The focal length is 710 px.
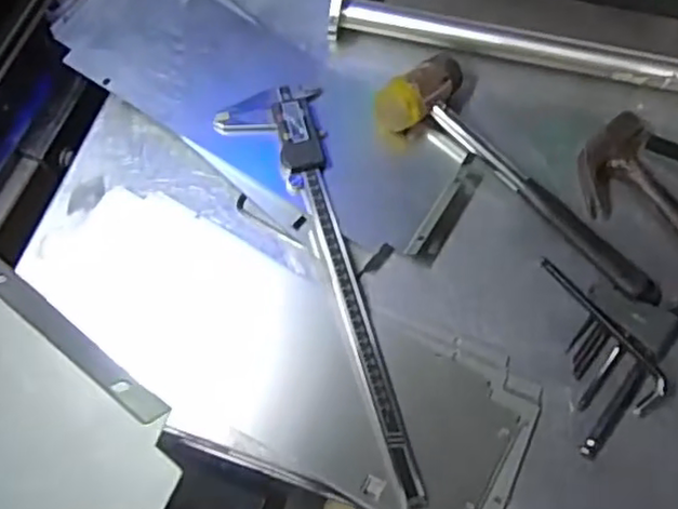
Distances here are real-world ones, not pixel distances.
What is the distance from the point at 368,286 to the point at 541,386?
0.179 meters

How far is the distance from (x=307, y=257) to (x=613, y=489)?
0.338m

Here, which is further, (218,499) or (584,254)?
(218,499)

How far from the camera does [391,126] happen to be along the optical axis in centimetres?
69.2

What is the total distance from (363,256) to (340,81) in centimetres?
18.3

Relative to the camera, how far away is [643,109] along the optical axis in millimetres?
734

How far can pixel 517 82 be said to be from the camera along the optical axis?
29.05 inches

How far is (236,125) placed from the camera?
2.225ft

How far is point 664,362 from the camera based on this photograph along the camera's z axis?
637 mm

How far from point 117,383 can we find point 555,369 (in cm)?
47.1

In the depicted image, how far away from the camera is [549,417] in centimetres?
62.3

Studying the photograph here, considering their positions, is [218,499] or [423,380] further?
[218,499]

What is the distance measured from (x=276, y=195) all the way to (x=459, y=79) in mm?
219

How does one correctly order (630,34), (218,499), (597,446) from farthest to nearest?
1. (218,499)
2. (630,34)
3. (597,446)

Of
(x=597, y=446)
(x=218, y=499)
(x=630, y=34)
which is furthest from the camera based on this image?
(x=218, y=499)

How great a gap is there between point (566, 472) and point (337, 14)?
477 mm

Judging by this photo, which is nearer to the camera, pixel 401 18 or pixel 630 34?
pixel 401 18

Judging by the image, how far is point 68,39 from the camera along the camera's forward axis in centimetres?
68.5

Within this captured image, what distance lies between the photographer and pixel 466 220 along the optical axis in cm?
68.6

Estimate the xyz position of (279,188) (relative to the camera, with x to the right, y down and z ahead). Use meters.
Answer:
(-0.057, -0.063, 0.674)

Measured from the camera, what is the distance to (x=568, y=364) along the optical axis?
0.638 m

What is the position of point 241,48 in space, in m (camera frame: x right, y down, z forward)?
(-0.100, -0.212, 0.728)

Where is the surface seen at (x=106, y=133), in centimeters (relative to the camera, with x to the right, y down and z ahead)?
(-23.0, -12.0, 70.0)
